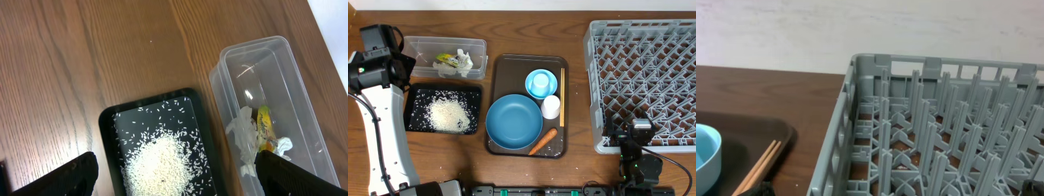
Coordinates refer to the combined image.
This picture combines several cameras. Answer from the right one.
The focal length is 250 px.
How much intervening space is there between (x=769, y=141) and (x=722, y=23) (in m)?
0.360

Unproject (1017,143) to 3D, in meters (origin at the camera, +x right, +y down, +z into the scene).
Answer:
(0.177, 0.054, 0.279)

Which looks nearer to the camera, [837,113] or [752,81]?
[837,113]

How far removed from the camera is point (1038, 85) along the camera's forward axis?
0.461 meters

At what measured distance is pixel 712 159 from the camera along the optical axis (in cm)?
29.0

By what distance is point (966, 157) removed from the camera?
29.7 cm

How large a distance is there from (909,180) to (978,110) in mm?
233

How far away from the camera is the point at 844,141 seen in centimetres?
29.1

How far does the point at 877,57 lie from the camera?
0.447 m

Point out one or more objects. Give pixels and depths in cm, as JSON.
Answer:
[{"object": "rack", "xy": [956, 144], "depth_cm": 34.5}]

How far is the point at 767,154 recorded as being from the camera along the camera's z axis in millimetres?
352

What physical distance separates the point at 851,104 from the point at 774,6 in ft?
1.136

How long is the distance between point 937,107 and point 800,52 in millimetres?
351

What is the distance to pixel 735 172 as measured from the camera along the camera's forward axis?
1.065 feet

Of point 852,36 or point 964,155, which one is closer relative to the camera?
point 964,155

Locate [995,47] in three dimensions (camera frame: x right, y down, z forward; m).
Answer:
(0.289, -0.119, 0.554)

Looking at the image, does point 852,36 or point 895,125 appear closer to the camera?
point 895,125

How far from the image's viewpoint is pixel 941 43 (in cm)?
56.3
